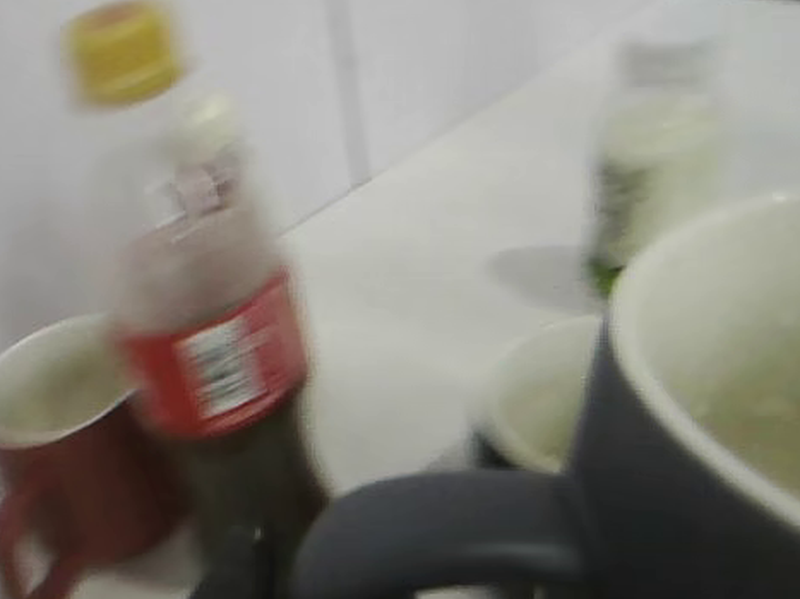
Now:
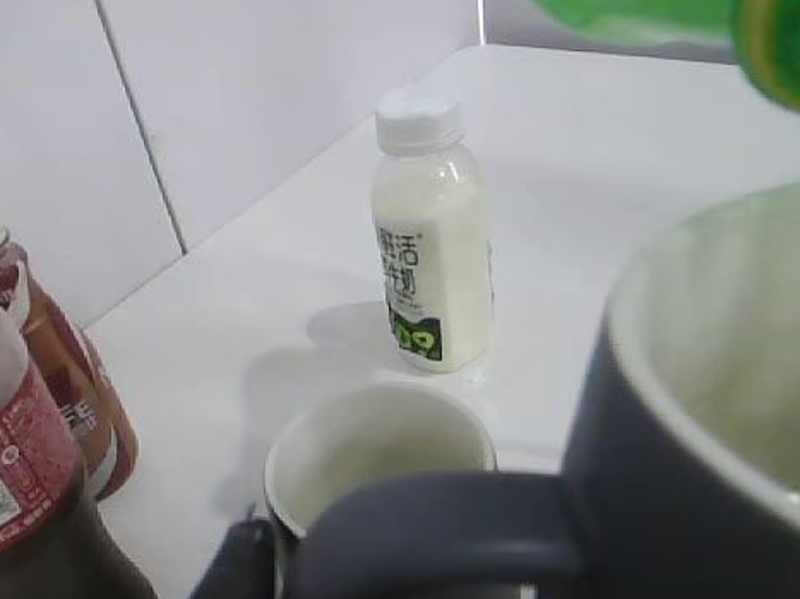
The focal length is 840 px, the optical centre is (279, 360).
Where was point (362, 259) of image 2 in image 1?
[554, 200]
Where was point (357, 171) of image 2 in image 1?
[548, 113]
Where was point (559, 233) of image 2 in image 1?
[777, 193]
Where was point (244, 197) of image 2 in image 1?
[426, 130]
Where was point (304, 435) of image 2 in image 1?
[520, 364]
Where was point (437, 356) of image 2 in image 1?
hidden
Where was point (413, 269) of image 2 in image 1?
[636, 207]
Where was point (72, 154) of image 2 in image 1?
[272, 68]
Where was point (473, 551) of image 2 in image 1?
on the gripper
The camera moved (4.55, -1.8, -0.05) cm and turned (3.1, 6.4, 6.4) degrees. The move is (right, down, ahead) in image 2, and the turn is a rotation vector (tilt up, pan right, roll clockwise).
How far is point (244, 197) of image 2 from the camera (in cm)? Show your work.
Match in image 1: (426, 130)
Lens distortion: small
Without the rotation = (426, 130) rotated by (-3.1, -6.4, -6.4) degrees = (306, 171)
Parallax in x = 306 - 244 = 62 px
Pixels from centre = 306 - 279 = 27 px
Depth = (focal length × move right - pixels from centre × move ahead) / parallax = (840 × 4.55 - 27 × (-0.05)) / 62 = (3822 - (-1.35)) / 62 = 3823.35 / 62 = 61.7 cm
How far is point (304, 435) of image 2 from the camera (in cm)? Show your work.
Match in image 1: (520, 364)
Lens distortion: small
Without the rotation = (520, 364) rotated by (-3.1, -6.4, -6.4) degrees = (423, 388)
Parallax in x = 423 - 304 = 119 px
Pixels from centre = 423 - 279 = 144 px
Depth = (focal length × move right - pixels from centre × move ahead) / parallax = (840 × 4.55 - 144 × (-0.05)) / 119 = (3822 - (-7.2)) / 119 = 3829.2 / 119 = 32.2 cm
